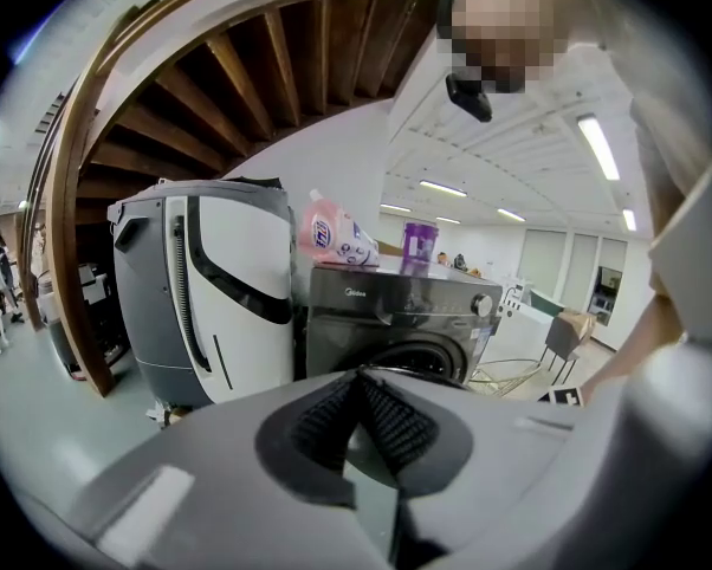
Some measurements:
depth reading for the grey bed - Not in this picture
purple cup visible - Yes
